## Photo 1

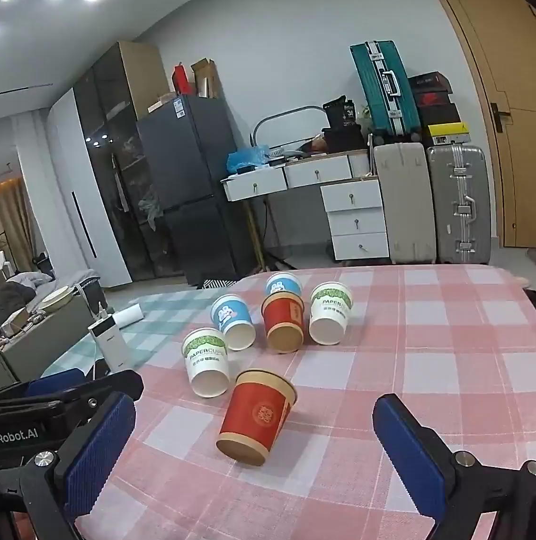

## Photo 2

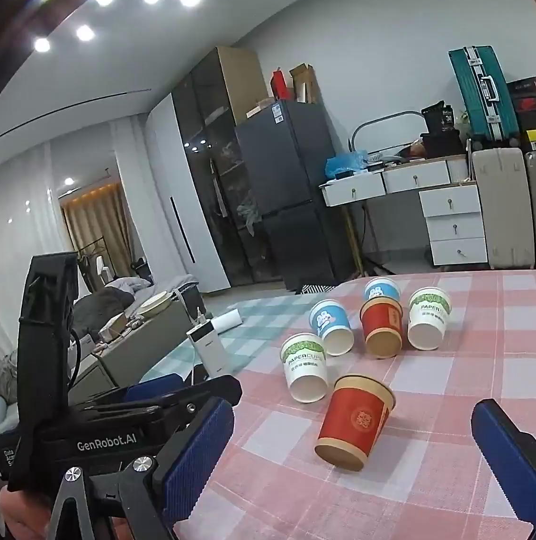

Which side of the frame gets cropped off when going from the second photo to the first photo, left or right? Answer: left
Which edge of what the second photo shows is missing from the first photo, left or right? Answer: left
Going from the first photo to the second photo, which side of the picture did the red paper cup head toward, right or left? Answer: right
